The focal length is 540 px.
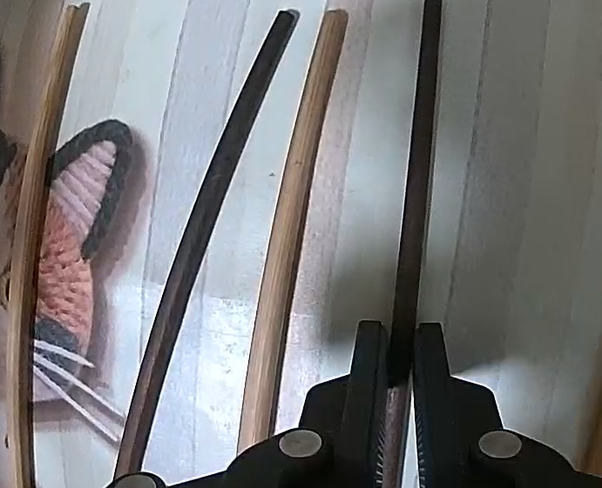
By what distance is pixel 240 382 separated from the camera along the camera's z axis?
144mm

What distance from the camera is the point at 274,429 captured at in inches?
5.63

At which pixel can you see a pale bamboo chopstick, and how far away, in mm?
[29, 219], 154 mm

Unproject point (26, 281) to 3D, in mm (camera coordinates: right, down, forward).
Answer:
(-89, 13, 156)

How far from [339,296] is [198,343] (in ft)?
0.138

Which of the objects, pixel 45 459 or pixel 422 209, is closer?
pixel 422 209

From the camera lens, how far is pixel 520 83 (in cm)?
12.2

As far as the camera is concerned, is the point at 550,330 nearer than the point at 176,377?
Yes

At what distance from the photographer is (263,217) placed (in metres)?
0.138

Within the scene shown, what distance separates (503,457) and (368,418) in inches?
1.02

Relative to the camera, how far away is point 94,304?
15.1 centimetres

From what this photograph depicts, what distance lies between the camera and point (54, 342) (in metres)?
0.156

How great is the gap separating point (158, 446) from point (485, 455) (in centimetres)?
11.1

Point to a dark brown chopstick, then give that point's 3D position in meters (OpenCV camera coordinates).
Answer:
(417, 150), at (0.029, -0.023, 0.129)

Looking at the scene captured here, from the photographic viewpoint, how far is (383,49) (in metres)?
0.129

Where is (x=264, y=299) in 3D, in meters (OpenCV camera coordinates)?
(-0.010, 0.015, 0.140)

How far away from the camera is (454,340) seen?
0.430 feet
